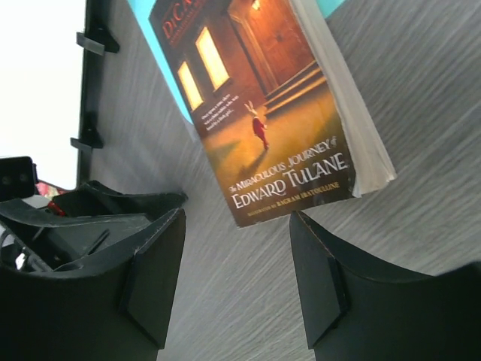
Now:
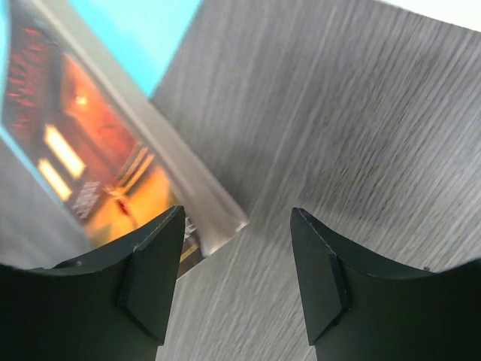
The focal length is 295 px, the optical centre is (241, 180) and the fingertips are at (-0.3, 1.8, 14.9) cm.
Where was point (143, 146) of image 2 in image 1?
[316, 66]
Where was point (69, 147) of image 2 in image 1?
[219, 55]
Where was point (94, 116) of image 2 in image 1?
[263, 25]
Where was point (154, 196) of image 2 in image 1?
[303, 124]
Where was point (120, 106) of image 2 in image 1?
[301, 18]
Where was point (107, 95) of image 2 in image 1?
[291, 3]
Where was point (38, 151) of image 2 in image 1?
[181, 54]
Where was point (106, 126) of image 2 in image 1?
[274, 38]
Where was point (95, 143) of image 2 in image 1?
[255, 55]
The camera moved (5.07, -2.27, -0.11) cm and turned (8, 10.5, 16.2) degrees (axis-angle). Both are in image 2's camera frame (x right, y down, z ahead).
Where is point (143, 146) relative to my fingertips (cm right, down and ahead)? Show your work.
Match in image 1: (316, 66)
Lens distortion: small
Corrected for the turn = (316, 66) rotated by (-8, -10.5, -16.2) degrees = (232, 105)
Parallax in x = 232 - 143 = 89 px
Pixels from centre = 232 - 241 = -9 px
Depth = (focal length × move right - pixels from centre × move ahead) / parallax = (295 × 5.07 - (-9) × (-0.11)) / 89 = (1495.65 - 0.99) / 89 = 1494.66 / 89 = 16.8 cm
Right of the camera = (x - centre x) × depth / focal length = (143 - 241) × 16.8 / 295 = -5.6 cm
Down from the camera = (y - centre y) × depth / focal length = (146 - 180) × 16.8 / 295 = -1.9 cm
Offset = (right, down, depth) - fingertips = (-5.6, -1.9, 16.8) - (-0.3, 1.8, 14.9) = (-5.3, -3.7, 1.9) cm
Between the fingers? no
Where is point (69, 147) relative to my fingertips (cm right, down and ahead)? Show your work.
Match in image 1: (219, 55)
Lens distortion: small
Corrected for the turn = (219, 55) rotated by (-8, -10.5, -16.2) degrees = (138, 115)
Parallax in x = 138 - 69 = 69 px
Pixels from centre = 138 - 241 = -103 px
Depth = (focal length × move right - pixels from centre × move ahead) / parallax = (295 × 5.07 - (-103) × (-0.11)) / 69 = (1495.65 - 11.33) / 69 = 1484.32 / 69 = 21.5 cm
Right of the camera = (x - centre x) × depth / focal length = (69 - 241) × 21.5 / 295 = -12.5 cm
Down from the camera = (y - centre y) × depth / focal length = (147 - 180) × 21.5 / 295 = -2.4 cm
Offset = (right, down, depth) - fingertips = (-12.5, -2.4, 21.5) - (-0.3, 1.8, 14.9) = (-12.2, -4.2, 6.6) cm
Between the fingers? no
